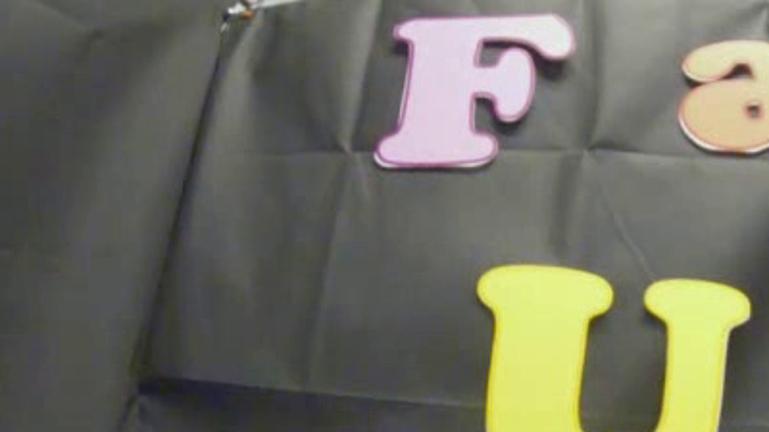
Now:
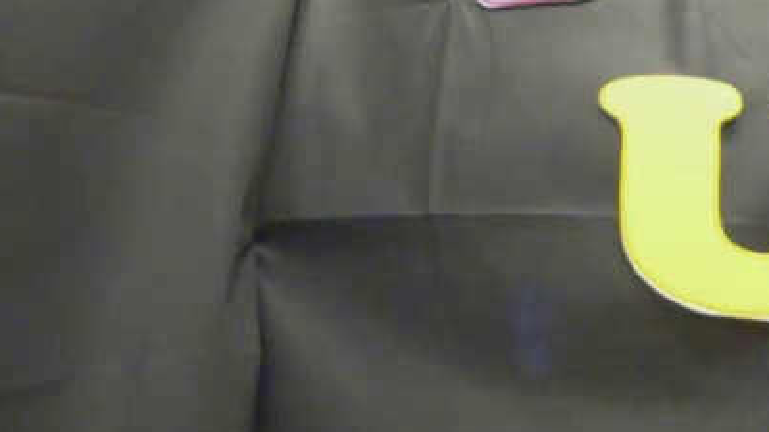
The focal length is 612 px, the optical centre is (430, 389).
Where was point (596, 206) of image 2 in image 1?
[465, 397]
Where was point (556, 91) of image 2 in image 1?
[438, 269]
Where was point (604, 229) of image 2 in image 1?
[471, 419]
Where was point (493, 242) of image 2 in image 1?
[365, 418]
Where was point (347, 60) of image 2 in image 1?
[240, 209]
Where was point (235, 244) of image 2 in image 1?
[122, 395]
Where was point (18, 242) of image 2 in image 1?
out of view
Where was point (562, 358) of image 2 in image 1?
out of view
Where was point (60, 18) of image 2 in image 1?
out of view
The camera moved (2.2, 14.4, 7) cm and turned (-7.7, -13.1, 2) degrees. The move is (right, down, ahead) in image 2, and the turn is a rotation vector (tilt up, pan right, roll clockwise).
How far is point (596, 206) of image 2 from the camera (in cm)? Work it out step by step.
In image 1: (465, 397)
Lens distortion: too large to triangulate
Estimated depth ≈ 68.9 cm
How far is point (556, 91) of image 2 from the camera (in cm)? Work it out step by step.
In image 1: (438, 269)
Lens distortion: too large to triangulate
Estimated depth ≈ 69.4 cm
